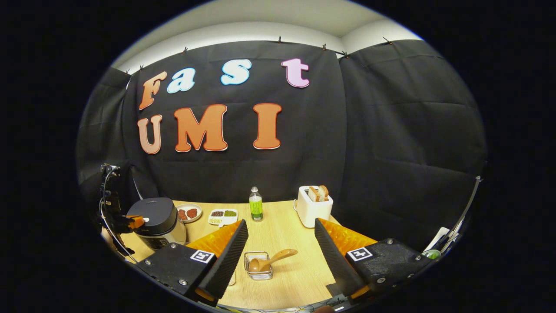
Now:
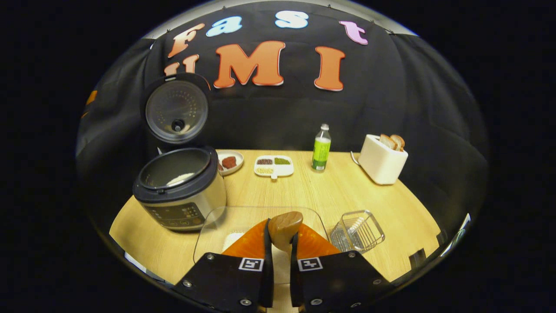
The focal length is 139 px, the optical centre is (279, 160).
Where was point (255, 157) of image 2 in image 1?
[211, 209]
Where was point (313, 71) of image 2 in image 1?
[253, 132]
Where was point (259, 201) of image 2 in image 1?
hidden
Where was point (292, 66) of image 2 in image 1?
[234, 129]
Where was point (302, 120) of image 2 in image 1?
[246, 177]
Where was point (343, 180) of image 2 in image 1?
[275, 227]
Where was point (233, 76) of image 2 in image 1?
[188, 141]
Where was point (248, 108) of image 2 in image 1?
[203, 169]
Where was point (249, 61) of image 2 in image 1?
[200, 128]
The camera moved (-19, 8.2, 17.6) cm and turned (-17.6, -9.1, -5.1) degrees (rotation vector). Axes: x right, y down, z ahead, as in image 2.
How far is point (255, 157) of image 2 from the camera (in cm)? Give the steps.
Same point in image 1: (211, 209)
Lens distortion: too large to triangulate
Depth ≈ 70.1 cm
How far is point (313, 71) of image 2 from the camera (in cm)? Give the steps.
Same point in image 1: (253, 132)
Lens distortion: too large to triangulate
Depth ≈ 55.6 cm
